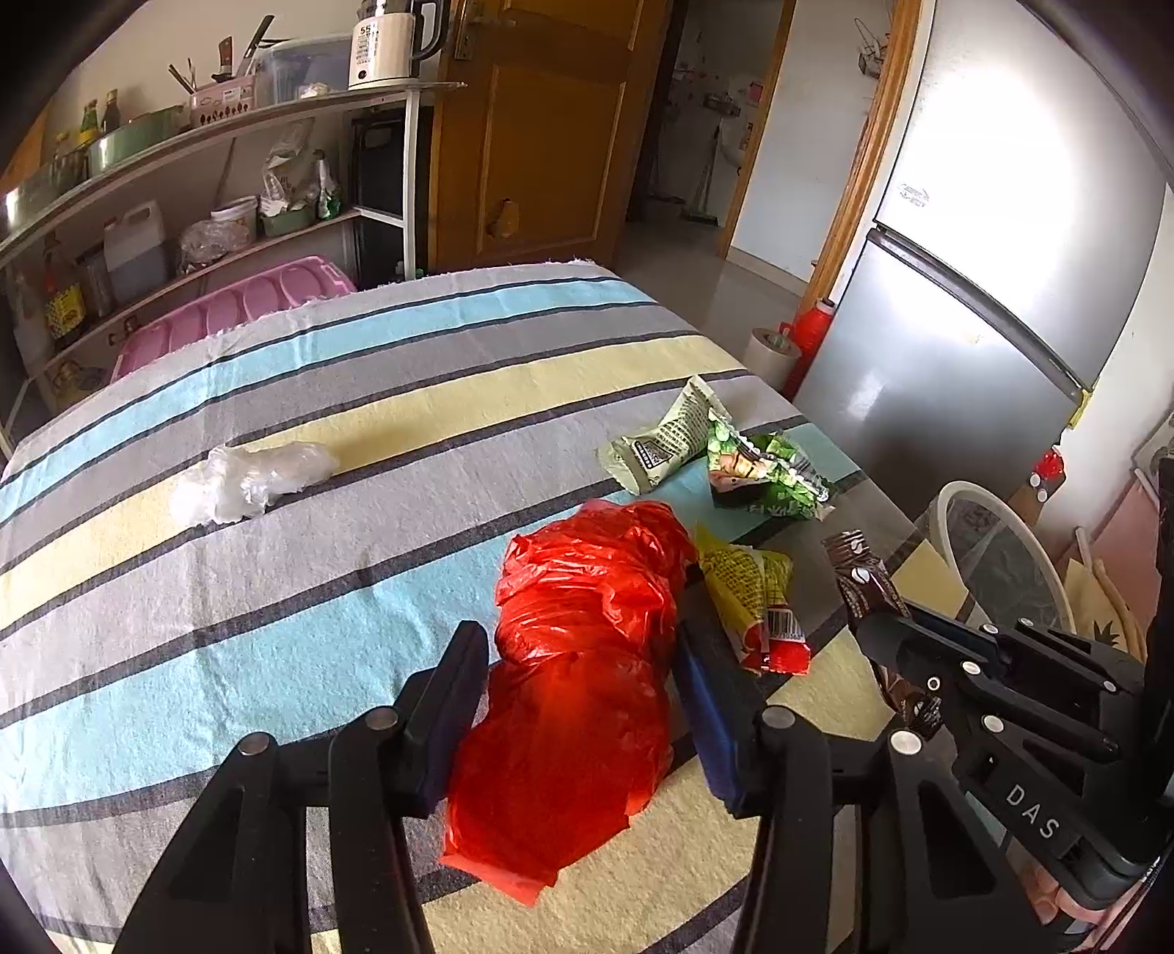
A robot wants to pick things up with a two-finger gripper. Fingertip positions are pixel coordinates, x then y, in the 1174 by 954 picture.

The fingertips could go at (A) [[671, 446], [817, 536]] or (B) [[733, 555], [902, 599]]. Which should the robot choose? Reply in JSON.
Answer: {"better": "A", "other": "slips"}

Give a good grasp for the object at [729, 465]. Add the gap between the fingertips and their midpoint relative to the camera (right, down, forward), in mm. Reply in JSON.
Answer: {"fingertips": [[653, 478], [830, 510]], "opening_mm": 85, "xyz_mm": [70, -8, 178]}

